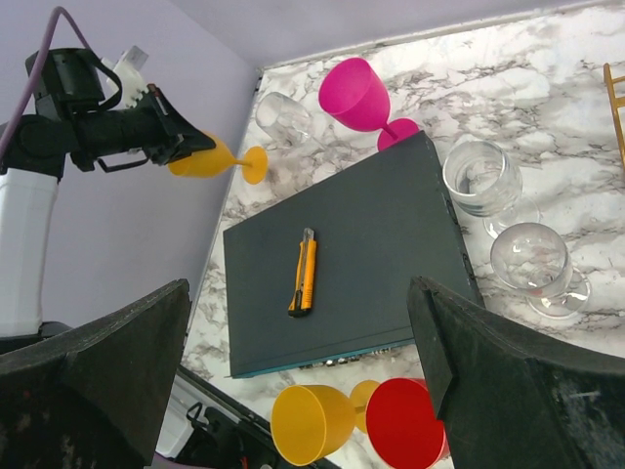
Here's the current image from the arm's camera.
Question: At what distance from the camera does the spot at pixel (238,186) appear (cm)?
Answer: 86.4

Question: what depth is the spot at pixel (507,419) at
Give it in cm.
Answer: 7.5

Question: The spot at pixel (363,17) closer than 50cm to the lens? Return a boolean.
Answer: False

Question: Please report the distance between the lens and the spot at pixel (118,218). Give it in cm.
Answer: 75.2

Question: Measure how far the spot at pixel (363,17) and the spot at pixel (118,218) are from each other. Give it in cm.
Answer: 60.0

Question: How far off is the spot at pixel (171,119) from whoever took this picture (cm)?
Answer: 54.6

